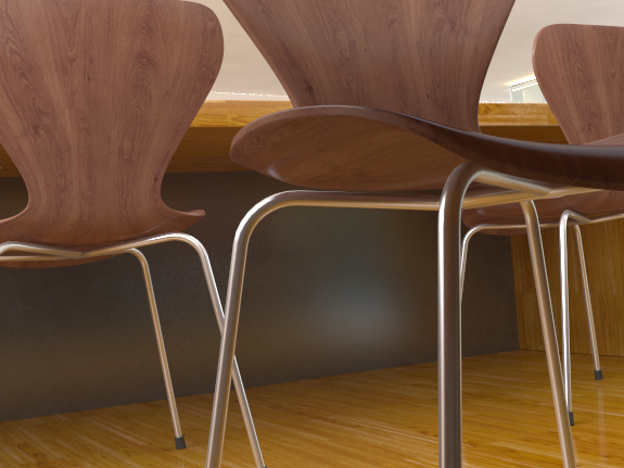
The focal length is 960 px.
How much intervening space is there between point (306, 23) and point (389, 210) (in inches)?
74.5

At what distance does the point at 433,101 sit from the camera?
0.86 m

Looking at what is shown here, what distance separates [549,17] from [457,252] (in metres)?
8.80

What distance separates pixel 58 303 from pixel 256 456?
1048mm

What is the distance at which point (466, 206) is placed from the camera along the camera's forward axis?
730mm

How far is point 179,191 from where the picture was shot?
2.42m

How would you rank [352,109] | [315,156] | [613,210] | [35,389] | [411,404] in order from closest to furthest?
[352,109] → [315,156] → [613,210] → [411,404] → [35,389]

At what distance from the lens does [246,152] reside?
2.22 feet

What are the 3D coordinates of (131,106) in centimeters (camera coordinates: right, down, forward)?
(-25, -18, 133)

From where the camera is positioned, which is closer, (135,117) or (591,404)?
(135,117)

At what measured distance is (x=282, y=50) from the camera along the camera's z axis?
0.80m

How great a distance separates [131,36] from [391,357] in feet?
5.09

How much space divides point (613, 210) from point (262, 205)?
121cm

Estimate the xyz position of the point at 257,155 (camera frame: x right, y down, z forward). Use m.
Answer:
(-0.04, -0.05, 0.67)

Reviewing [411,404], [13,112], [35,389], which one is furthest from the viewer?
[35,389]

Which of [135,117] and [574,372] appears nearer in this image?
[135,117]

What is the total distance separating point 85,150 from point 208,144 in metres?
0.63

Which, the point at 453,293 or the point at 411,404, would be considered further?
the point at 411,404

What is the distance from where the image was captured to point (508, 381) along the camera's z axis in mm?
2212

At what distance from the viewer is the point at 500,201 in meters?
0.69

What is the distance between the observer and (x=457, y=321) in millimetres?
499

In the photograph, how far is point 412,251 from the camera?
272 centimetres

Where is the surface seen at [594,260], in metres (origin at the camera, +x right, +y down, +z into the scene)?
(0.75, 0.07, 2.57)
